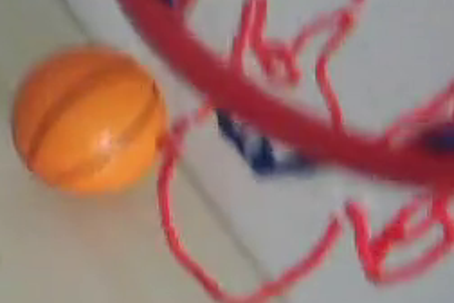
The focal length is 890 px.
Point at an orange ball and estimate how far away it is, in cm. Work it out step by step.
Location: (90, 107)
Endpoints: (13, 120), (164, 120)
Size in the image = 164 - 13 = 151 px
Real size ≈ 5.8 cm
Distance = focal length × real size / size in the image = 890 × 5.8 / 151 = 34.2 cm
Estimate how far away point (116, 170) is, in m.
0.33
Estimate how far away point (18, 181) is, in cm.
35.8
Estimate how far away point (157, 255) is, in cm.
35.3
